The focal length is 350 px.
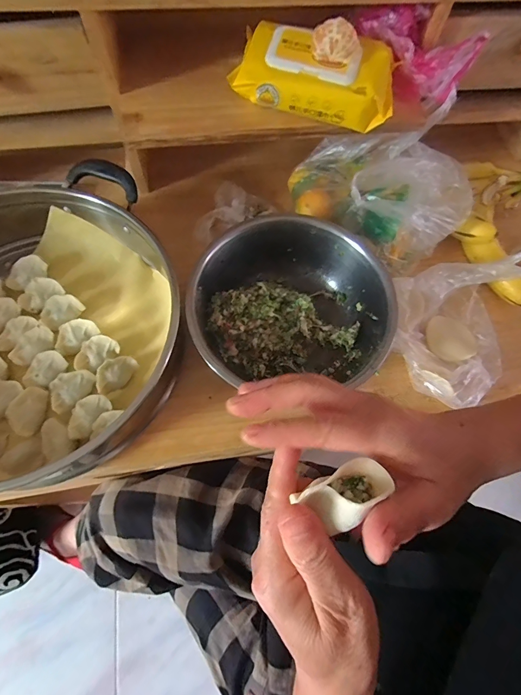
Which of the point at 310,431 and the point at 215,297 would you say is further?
the point at 215,297

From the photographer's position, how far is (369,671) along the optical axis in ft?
0.572

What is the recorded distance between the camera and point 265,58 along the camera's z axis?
0.364m

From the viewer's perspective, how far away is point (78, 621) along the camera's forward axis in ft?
2.777

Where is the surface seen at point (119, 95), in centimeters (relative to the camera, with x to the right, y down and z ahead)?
(-15.9, -28.4, 39.6)

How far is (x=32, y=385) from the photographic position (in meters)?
0.392

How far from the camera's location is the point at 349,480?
7.25 inches

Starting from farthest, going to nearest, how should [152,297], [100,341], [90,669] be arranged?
1. [90,669]
2. [152,297]
3. [100,341]

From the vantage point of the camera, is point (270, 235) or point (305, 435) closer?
point (305, 435)

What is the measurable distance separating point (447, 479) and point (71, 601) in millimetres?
1020

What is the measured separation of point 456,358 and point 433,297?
84 mm

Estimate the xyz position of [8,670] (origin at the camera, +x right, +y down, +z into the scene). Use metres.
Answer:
(-0.583, 0.747, 0.811)

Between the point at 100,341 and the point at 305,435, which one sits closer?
the point at 305,435

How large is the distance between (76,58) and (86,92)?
3.4 cm

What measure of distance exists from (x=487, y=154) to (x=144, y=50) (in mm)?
577

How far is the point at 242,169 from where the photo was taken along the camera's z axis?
0.557 m

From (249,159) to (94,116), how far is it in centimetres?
23.6

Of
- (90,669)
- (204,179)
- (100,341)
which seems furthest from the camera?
(90,669)

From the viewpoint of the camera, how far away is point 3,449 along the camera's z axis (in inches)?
14.83

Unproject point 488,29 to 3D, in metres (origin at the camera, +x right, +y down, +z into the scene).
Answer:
(0.264, -0.368, 0.406)

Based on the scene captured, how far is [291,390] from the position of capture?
210 mm

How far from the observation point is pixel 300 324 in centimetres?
43.0

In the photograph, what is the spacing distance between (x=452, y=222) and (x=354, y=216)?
4.53 inches
